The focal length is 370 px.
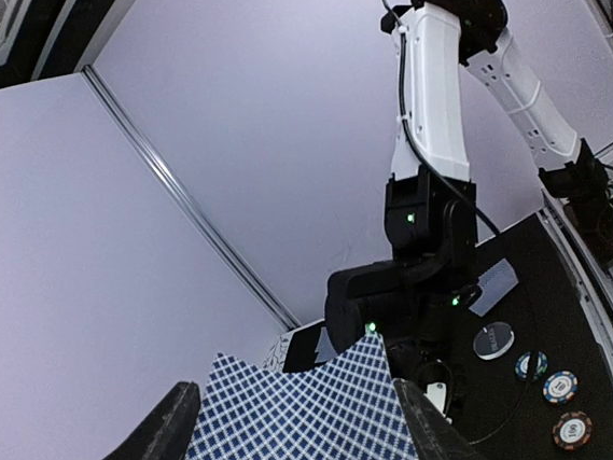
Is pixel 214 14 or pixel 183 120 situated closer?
pixel 214 14

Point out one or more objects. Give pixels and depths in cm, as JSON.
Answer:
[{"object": "fan", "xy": [308, 419], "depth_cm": 9.0}]

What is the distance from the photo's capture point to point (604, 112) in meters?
0.55

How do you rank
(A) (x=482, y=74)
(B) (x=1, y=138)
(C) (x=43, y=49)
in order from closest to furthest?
(A) (x=482, y=74) < (B) (x=1, y=138) < (C) (x=43, y=49)

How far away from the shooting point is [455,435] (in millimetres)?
66

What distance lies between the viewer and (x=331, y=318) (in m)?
0.30

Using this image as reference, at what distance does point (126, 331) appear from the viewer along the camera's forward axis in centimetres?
66.8

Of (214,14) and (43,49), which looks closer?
(214,14)

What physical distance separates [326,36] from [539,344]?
0.65 meters

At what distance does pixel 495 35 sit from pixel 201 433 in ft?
1.43

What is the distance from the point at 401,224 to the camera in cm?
31.6

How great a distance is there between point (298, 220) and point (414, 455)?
0.81 metres

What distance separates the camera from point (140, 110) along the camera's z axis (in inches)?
34.49

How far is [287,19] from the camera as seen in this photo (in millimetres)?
672

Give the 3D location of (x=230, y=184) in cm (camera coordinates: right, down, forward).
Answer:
(-18.9, -11.2, 89.2)

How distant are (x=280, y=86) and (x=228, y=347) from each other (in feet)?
2.01

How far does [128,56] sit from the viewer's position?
0.81 meters

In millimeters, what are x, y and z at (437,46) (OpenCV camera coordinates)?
(128, -175, 309)
